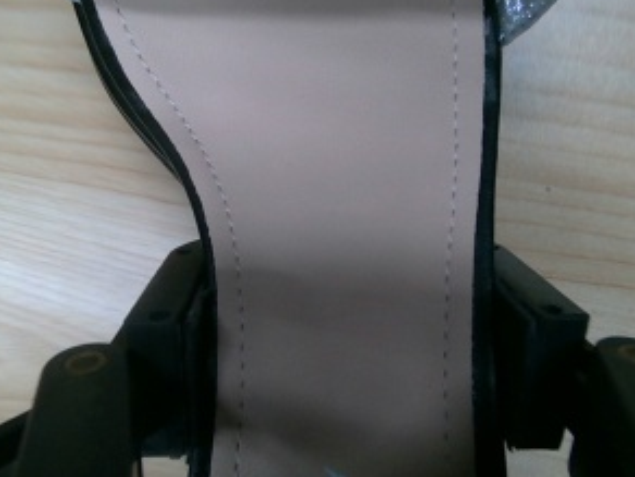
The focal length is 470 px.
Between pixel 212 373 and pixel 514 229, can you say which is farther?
pixel 514 229

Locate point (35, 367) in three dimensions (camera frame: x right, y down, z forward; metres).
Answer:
(-0.081, 0.037, 0.131)

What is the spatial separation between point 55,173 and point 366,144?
94 mm

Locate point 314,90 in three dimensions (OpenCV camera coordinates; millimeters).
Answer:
(-1, -22, 69)

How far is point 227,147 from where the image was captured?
0.070 meters

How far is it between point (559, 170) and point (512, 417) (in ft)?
0.225

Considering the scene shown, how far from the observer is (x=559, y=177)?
0.384 feet

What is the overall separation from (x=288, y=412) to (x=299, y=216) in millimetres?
30

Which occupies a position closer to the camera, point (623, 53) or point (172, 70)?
point (172, 70)

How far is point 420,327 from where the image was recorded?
73 mm

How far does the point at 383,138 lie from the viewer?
7.1 cm

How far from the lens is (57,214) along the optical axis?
0.125 metres

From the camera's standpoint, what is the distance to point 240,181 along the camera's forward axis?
70 mm

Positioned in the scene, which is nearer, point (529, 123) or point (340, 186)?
point (340, 186)

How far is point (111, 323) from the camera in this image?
12.8 cm

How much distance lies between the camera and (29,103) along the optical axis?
0.397ft

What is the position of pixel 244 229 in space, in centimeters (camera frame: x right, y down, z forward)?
(-1.1, -0.1, 7.1)

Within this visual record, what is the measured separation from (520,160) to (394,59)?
0.061 m

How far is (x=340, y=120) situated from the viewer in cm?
7.0

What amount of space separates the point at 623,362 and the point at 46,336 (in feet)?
0.441

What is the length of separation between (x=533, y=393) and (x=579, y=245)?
0.063 meters
